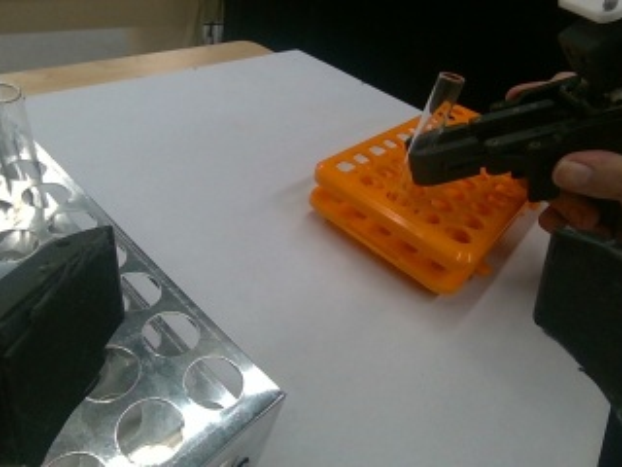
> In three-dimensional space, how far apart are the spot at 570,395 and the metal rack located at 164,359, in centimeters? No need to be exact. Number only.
24
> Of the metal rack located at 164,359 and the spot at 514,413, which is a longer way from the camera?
spot at 514,413
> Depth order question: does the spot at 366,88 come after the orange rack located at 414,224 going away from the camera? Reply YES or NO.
YES
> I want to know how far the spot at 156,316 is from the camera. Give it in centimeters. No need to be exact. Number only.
15
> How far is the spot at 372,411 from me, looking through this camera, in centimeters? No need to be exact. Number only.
22
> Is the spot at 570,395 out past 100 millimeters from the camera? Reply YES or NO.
YES
